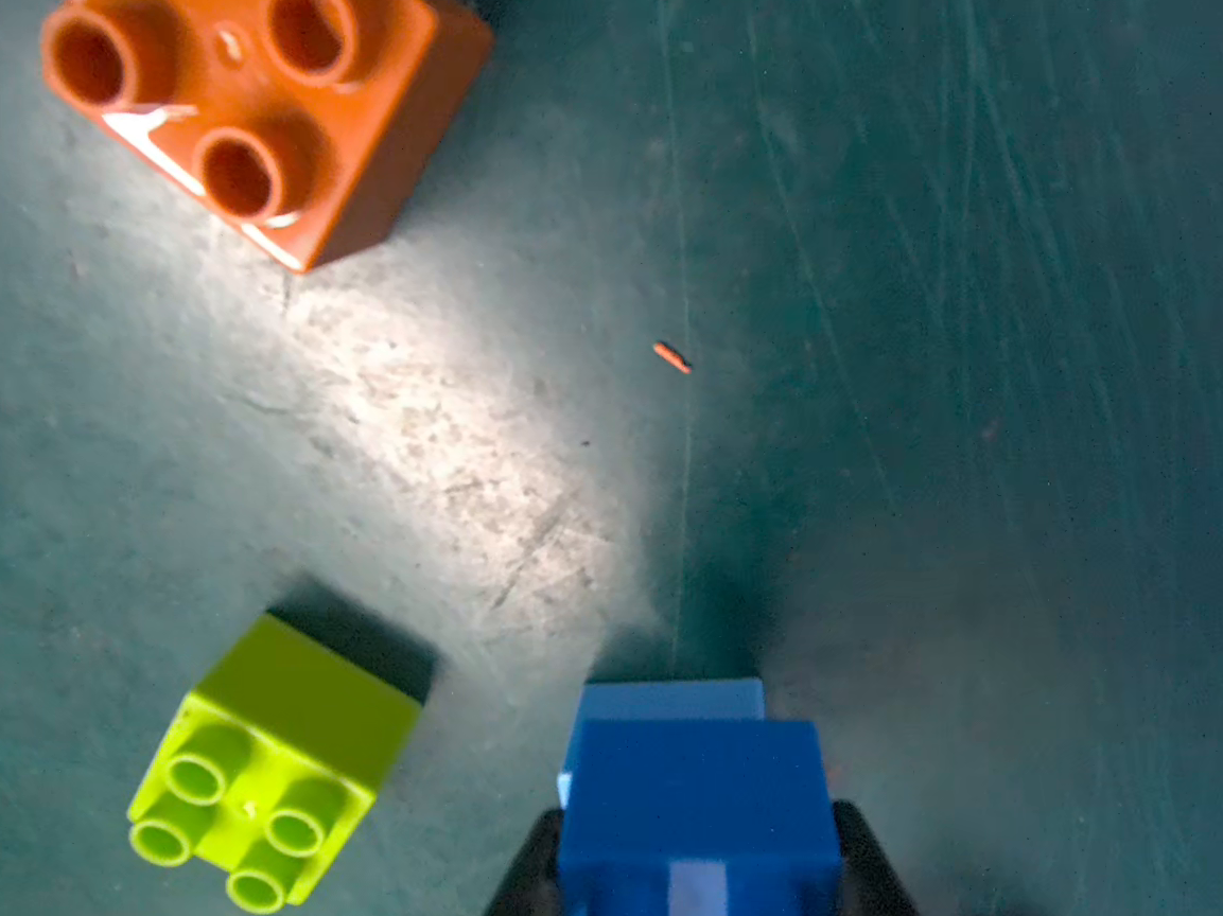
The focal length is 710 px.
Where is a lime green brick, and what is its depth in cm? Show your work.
Location: (283, 742)
Opposite edges: (175, 718), (357, 825)
Size in the image = sqrt((357 - 175)^2 + (825 - 718)^2) = 211 px
True size ≈ 3.1 cm
Distance = focal length * true size / size in the image = 710 * 3.1 / 211 = 10.4 cm
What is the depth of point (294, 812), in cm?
10.8
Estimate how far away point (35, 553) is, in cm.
12.2
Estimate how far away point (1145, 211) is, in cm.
9.1
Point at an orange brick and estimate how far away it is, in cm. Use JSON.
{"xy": [248, 39], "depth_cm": 7.4}
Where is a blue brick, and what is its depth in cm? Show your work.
Location: (700, 840)
Opposite edges: (565, 895), (835, 897)
Size in the image = sqrt((835 - 565)^2 + (897 - 895)^2) = 270 px
True size ≈ 3.0 cm
Distance = focal length * true size / size in the image = 710 * 3.0 / 270 = 7.9 cm
